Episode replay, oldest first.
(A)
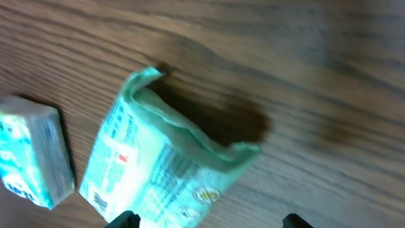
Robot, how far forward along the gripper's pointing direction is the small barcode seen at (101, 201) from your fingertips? Still 48 millimetres.
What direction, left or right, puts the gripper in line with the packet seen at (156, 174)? For the packet seen at (156, 174), it's left.
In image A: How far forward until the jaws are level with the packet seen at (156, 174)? 26 millimetres or so.
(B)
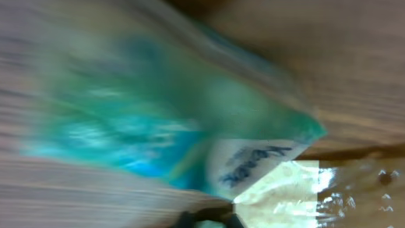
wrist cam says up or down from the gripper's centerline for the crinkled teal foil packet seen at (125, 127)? Should be up.
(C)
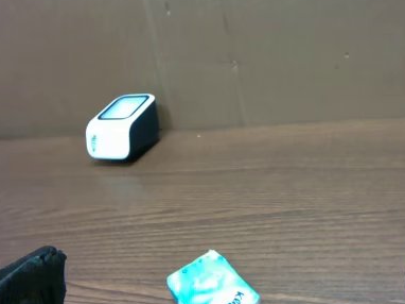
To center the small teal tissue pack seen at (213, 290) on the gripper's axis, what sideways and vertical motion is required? The offset is 26 millimetres left and 157 millimetres down.
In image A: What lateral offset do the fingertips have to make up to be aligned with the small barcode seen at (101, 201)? 69 millimetres left, roughly.
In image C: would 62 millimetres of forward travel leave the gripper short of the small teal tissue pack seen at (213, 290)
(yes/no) yes
